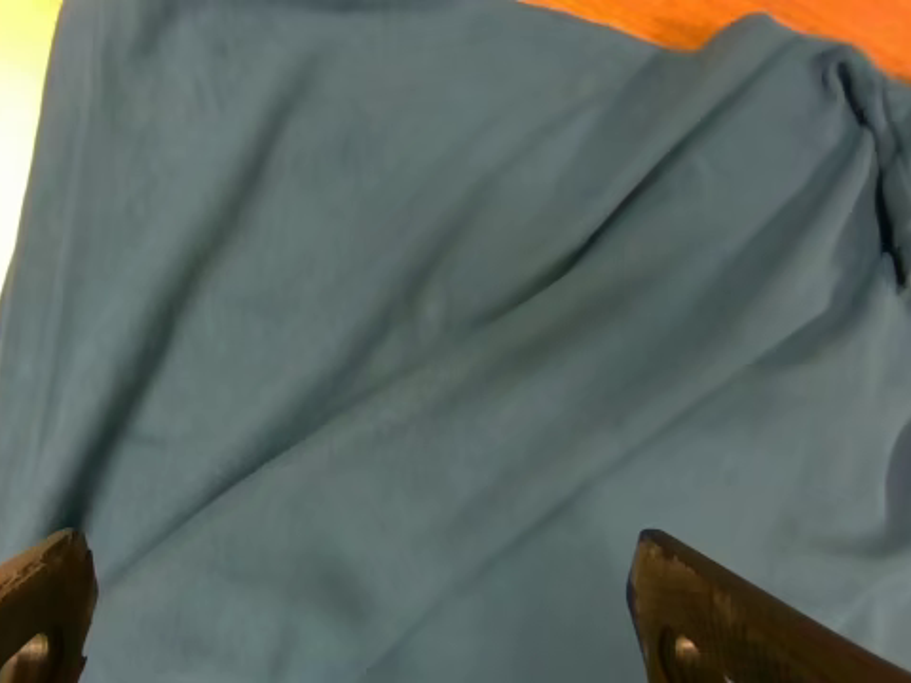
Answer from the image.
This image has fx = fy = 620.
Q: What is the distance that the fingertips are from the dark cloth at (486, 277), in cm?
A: I'd put it at 21.0 cm.
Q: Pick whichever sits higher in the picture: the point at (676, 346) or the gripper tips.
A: In the picture, the point at (676, 346) appears higher than the gripper tips.
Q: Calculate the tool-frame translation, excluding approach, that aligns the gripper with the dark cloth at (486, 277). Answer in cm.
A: Shift 5.6 cm to the right and 2.7 cm down.
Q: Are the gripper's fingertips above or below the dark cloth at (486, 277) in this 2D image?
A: In the 2D image, the gripper's fingertips are below the dark cloth at (486, 277).
